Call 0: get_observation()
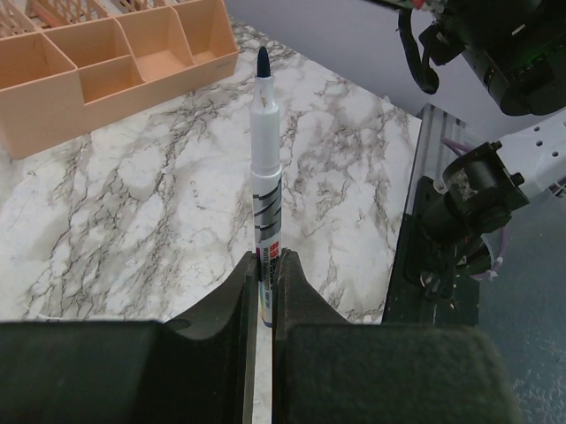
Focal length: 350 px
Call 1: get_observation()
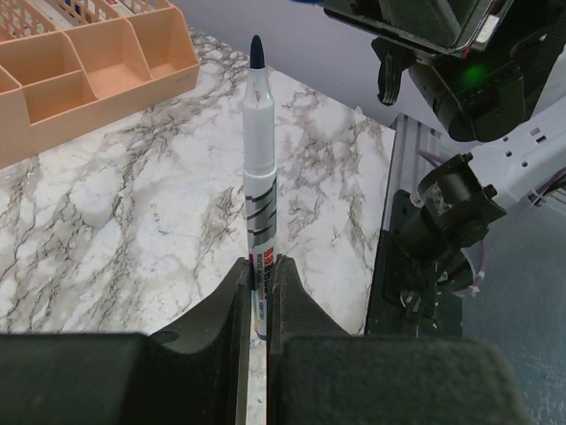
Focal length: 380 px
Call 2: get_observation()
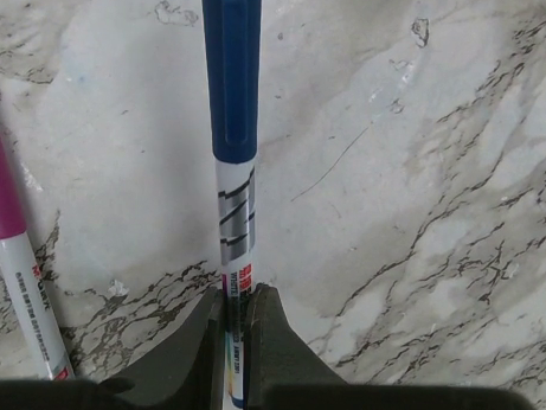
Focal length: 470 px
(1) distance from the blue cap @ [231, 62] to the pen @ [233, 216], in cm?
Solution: 3.7
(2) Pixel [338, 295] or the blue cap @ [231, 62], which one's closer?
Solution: blue cap @ [231, 62]
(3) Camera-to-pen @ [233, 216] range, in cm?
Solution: 11.2
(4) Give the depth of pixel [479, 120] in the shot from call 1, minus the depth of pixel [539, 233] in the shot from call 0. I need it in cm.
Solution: -34.1
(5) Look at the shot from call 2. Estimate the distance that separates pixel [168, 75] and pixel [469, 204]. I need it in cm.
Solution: 11.7
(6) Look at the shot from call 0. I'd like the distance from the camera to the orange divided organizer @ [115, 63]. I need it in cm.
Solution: 40.1
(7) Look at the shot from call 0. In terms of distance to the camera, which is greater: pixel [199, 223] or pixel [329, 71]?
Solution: pixel [329, 71]
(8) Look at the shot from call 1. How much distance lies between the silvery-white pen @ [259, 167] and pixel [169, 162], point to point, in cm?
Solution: 38.4
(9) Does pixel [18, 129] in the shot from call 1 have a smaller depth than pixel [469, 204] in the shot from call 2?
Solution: No
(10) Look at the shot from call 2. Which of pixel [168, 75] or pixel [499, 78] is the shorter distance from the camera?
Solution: pixel [168, 75]
